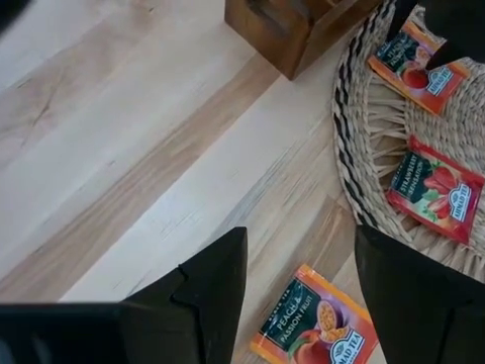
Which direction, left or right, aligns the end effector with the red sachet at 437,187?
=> Right.
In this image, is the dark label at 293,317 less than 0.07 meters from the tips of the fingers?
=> no
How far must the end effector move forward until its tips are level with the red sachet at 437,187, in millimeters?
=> 147 millimeters from the fingertips.
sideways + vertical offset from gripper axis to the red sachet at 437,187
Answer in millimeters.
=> Go 119 millimeters to the right and 35 millimeters down.
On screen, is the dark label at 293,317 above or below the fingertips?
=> In the photo, the dark label at 293,317 is below the fingertips.
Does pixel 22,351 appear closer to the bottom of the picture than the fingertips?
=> Yes.
